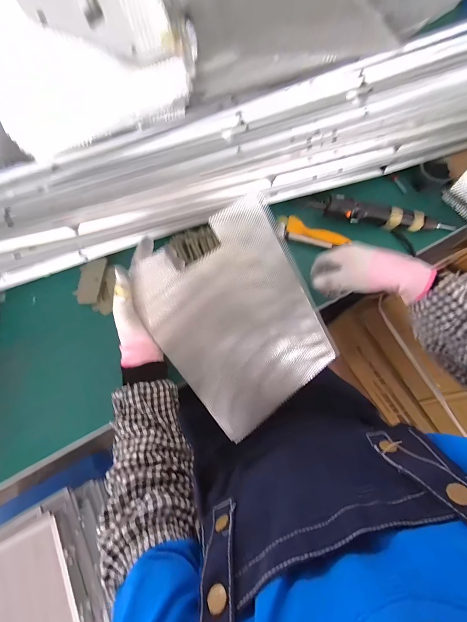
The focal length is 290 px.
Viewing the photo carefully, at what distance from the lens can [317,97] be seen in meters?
0.529

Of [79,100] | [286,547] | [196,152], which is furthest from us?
[196,152]

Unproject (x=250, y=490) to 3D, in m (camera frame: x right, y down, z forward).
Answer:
(0.018, 0.183, 0.291)

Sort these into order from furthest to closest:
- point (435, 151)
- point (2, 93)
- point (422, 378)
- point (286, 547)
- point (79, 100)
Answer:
point (422, 378) > point (435, 151) > point (79, 100) > point (2, 93) > point (286, 547)

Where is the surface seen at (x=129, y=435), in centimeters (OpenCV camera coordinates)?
(-13.8, 16.5, 37.9)

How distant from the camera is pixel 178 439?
15.58 inches

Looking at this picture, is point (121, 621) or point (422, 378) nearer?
point (121, 621)

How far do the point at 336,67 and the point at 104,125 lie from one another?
1.407 feet

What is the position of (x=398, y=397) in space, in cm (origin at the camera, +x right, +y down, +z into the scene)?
(45.0, 23.7, 77.8)

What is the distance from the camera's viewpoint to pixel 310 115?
0.531 meters

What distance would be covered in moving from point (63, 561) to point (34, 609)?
0.371 ft

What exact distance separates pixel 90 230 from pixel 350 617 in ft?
1.733

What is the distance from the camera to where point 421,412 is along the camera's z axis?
70.5cm

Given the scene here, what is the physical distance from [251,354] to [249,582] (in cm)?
31.1

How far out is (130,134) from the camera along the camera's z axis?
45.4 cm

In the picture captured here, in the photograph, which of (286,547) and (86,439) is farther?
(86,439)

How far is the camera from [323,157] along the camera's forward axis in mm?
526

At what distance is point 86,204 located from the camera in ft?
1.541

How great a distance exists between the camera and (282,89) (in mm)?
532

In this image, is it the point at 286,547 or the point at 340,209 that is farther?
the point at 340,209

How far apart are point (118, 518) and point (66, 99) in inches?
21.91

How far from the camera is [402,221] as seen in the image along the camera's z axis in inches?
21.94

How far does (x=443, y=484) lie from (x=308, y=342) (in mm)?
310
